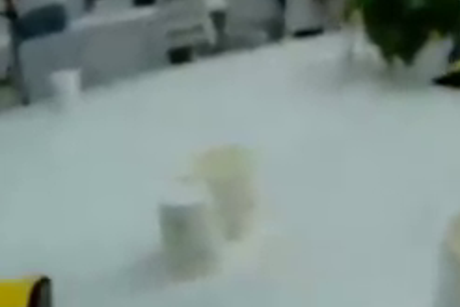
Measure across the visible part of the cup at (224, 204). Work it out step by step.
Actual size ≈ 10.2 cm
Edges: (221, 148), (227, 239)
Size in pixels = √((227 - 221)² + (239 - 148)²) = 91 px
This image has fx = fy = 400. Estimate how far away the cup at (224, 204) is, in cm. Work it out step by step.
Depth = focal length · actual size / size in pixels = 400 · 10.2 / 91 = 44.8 cm
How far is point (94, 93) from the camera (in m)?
1.021
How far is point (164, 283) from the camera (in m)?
0.361
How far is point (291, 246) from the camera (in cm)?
41.2
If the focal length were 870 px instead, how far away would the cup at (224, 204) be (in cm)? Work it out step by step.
Depth = focal length · actual size / size in pixels = 870 · 10.2 / 91 = 97.5 cm
